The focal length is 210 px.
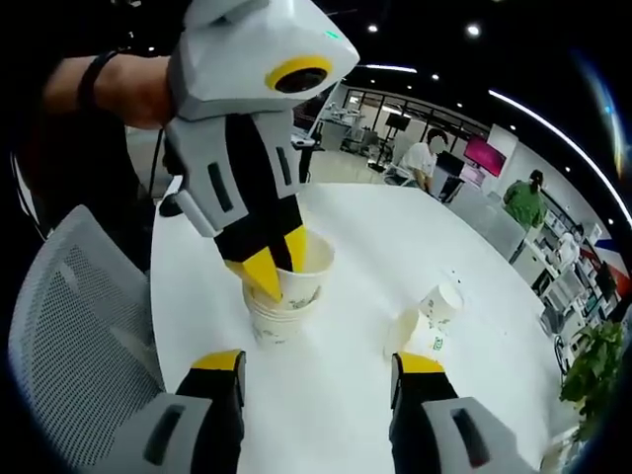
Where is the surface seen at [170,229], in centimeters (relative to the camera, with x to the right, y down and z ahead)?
(-29.4, -4.7, 34.0)

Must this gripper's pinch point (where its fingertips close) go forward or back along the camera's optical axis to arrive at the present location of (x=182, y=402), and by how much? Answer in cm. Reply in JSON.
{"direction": "back", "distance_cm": 8.1}

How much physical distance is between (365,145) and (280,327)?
5.678m

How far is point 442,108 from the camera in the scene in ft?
11.311

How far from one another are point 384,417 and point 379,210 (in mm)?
567

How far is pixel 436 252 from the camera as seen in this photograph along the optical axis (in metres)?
0.525

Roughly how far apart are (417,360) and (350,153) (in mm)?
5438

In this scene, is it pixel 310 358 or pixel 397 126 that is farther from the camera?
pixel 397 126

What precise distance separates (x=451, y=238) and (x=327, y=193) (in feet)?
1.568

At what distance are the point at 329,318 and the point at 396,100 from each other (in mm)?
6255

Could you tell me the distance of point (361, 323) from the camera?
28.9 centimetres

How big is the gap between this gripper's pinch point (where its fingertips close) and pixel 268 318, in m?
0.068

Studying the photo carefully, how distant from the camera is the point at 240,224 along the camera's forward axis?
0.359 ft

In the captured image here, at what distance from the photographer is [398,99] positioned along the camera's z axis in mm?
4217

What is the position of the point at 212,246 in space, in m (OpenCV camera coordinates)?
(-0.186, -0.012, 0.338)

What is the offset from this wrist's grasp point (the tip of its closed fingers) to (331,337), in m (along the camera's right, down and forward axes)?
(0.008, 0.057, 0.134)

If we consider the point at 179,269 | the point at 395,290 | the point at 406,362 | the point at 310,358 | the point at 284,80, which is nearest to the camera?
the point at 284,80

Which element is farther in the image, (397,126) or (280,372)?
(397,126)

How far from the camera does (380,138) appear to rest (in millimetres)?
4857

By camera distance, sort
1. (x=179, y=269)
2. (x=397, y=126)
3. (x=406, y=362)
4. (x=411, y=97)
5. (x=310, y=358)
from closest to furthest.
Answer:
(x=406, y=362) → (x=310, y=358) → (x=179, y=269) → (x=397, y=126) → (x=411, y=97)

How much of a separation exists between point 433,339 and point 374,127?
6.112 metres

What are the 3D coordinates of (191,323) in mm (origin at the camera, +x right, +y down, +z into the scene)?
(-162, 91, 221)

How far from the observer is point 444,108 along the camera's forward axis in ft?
11.138

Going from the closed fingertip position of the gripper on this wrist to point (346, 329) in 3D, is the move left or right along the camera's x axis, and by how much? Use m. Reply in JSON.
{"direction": "right", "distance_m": 0.030}

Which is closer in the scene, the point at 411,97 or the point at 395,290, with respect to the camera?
the point at 395,290

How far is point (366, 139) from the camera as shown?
4823mm

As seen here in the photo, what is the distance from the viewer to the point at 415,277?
0.406 meters
